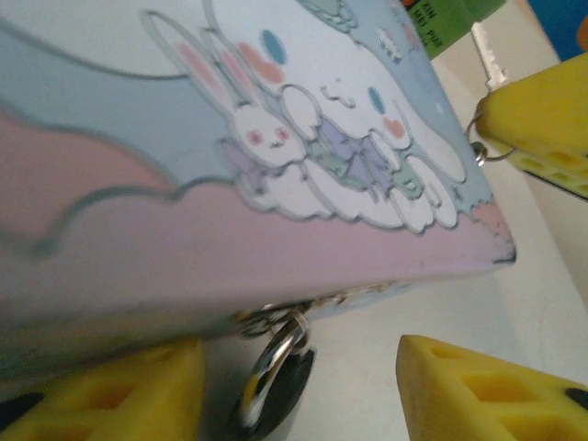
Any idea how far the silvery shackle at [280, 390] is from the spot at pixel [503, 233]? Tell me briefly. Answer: Around 86 millimetres, point to point.
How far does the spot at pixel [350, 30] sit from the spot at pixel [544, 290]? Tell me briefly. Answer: About 442 millimetres.
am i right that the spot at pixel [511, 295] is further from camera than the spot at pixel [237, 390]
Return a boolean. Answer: true
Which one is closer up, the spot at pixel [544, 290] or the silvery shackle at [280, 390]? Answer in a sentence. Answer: The closer one is the silvery shackle at [280, 390].
